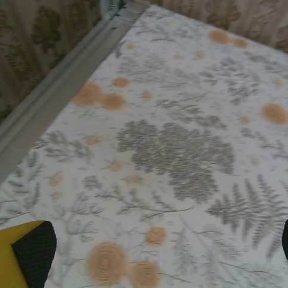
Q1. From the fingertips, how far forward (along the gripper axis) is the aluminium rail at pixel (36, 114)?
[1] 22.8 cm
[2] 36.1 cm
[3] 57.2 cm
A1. [1] 22.8 cm

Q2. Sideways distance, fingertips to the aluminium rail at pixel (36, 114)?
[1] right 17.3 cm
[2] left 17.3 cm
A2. [2] left 17.3 cm

